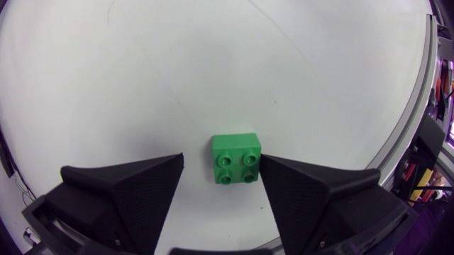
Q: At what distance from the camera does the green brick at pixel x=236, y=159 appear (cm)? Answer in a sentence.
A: The range from the camera to the green brick at pixel x=236, y=159 is 9.8cm.
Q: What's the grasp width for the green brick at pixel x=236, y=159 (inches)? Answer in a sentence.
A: The green brick at pixel x=236, y=159 has a width of 1.2in.
